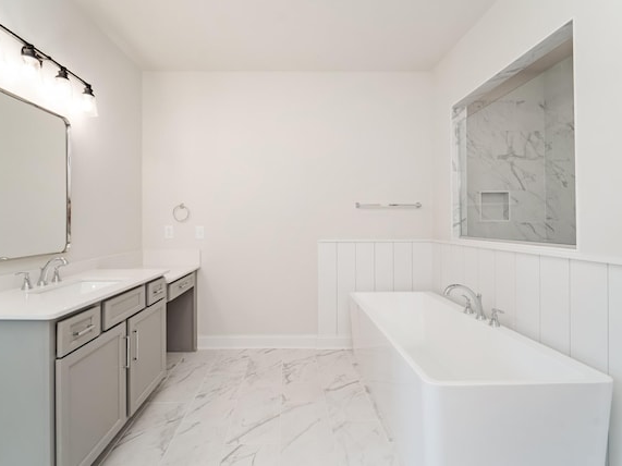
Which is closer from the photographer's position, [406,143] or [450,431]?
[450,431]

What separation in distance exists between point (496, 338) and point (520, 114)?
1590 mm

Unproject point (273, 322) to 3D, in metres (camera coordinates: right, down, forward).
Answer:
(-0.35, 0.84, 3.16)

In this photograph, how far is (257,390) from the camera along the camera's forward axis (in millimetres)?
2345

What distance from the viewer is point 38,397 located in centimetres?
123

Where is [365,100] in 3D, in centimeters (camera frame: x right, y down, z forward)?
(50, -123, 317)

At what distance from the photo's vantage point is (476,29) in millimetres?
2434

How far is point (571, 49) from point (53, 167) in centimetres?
292

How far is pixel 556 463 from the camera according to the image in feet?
4.20

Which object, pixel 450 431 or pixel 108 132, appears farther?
pixel 108 132

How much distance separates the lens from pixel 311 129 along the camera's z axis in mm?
3137

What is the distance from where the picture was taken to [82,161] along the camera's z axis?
2180 millimetres

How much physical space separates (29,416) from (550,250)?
7.77 ft

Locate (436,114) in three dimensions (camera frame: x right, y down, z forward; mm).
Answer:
(1146, -1087, 3154)

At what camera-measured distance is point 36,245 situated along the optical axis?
1.75 m

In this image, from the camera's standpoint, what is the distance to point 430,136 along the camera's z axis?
10.5ft

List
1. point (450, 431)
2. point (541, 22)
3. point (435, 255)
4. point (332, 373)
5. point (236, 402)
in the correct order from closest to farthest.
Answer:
point (450, 431), point (541, 22), point (236, 402), point (332, 373), point (435, 255)

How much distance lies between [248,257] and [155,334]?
3.84 feet

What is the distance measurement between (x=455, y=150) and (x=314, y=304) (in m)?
1.83

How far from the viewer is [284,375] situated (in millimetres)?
2584

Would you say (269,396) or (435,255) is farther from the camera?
(435,255)

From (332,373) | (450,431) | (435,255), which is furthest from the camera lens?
(435,255)

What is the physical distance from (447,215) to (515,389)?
1.91 metres
